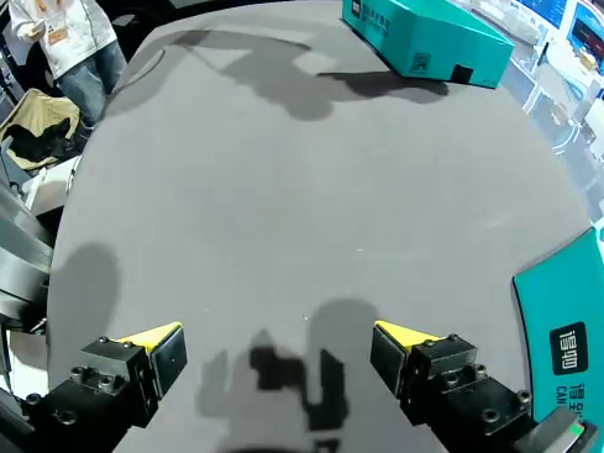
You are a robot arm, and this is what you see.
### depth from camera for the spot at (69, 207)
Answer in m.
0.291 m

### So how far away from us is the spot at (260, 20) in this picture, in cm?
58.3 cm

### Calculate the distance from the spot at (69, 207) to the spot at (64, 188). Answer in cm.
49.8 cm

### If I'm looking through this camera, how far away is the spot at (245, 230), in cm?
27.6 cm

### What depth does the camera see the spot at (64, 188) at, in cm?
57.9 cm

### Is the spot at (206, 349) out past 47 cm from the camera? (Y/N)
N

